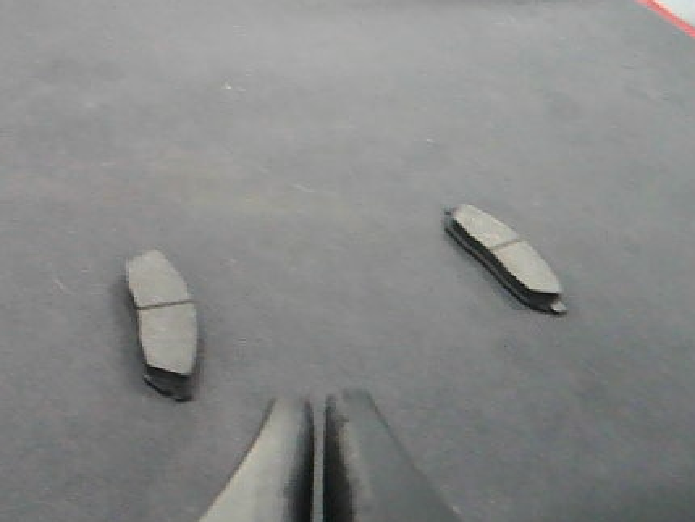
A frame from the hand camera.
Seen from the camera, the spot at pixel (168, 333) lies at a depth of 44 cm.
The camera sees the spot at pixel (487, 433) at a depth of 45 cm.
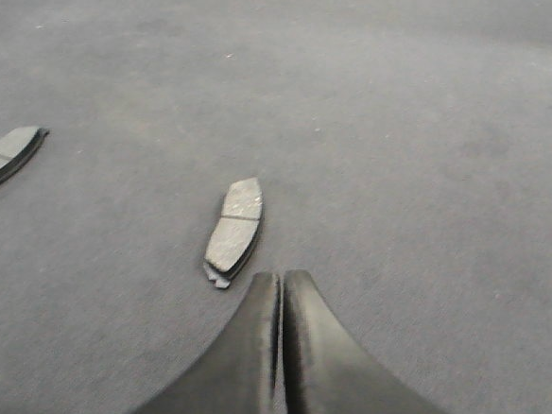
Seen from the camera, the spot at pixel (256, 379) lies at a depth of 7 cm.
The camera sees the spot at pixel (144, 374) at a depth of 32 cm.
